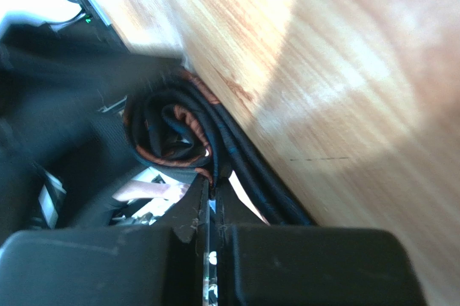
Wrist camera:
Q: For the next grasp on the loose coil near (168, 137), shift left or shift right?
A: To center on the loose coil near (168, 137), the arm must translate left.
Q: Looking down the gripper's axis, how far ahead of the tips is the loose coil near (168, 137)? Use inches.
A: The forward offset of the loose coil near (168, 137) from the gripper's fingertips along the approach axis is 0.9 in.
